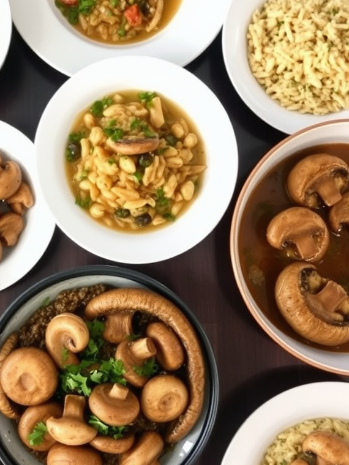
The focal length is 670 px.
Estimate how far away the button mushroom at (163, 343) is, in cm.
68.1
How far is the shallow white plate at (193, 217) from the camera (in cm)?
72.4
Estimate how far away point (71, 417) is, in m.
0.654
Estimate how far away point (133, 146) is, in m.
0.693
